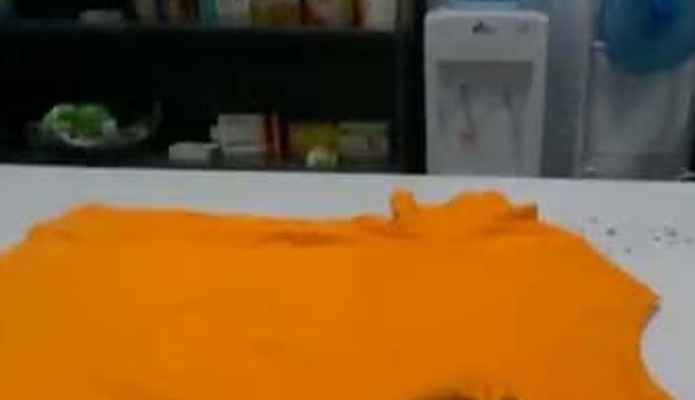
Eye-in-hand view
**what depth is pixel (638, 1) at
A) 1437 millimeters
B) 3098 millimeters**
A

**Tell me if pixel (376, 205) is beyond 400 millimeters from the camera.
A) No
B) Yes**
B

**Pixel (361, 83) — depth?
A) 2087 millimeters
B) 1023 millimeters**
A

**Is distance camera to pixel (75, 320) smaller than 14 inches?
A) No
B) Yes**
A

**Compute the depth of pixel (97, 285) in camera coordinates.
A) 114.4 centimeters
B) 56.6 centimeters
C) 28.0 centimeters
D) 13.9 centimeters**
B

